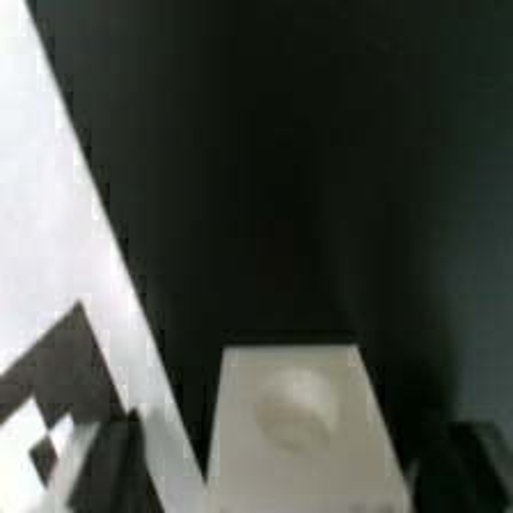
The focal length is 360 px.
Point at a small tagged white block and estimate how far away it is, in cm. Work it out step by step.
Position in the image: (271, 461)
Edge pixels: (214, 429), (385, 429)
Span in the image = 385 - 214 = 171 px
Actual span ≈ 3.0 cm
Distance from the camera = focal length × actual span / span in the image = 360 × 3.0 / 171 = 6.3 cm
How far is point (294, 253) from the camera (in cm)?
8.0
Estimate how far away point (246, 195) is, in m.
0.078
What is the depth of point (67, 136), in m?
0.076
